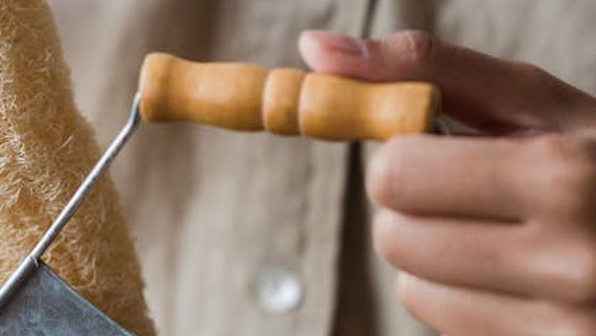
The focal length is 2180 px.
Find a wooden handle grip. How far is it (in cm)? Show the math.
Location: (285, 101)
Opposite edges: (139, 87), (436, 114)
Span in pixels = sqrt((436 - 139)**2 + (114 - 87)**2) = 298 px
Physical span ~ 8.2 cm
Depth = focal length * physical span / span in pixels = 2180 * 8.2 / 298 = 60.0 cm
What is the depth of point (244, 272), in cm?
88.0
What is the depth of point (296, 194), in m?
0.866
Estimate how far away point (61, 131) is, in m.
0.721
